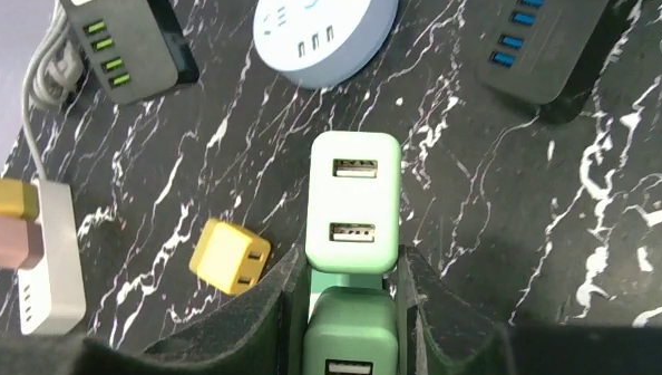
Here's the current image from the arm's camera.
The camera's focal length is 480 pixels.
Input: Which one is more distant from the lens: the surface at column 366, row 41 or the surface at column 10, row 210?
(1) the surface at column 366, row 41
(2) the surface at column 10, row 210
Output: (2) the surface at column 10, row 210
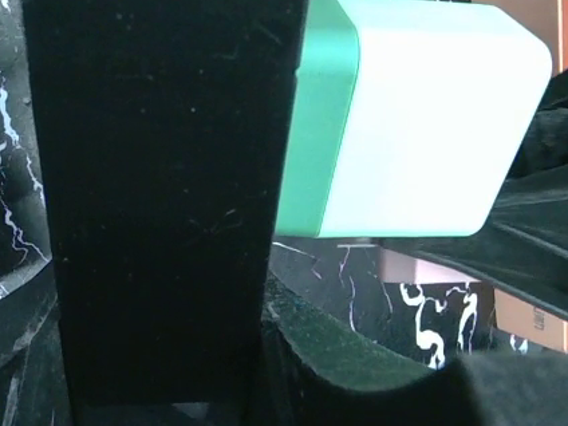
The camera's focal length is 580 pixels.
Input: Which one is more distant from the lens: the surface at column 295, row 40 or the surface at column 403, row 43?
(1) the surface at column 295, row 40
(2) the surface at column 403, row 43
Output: (2) the surface at column 403, row 43
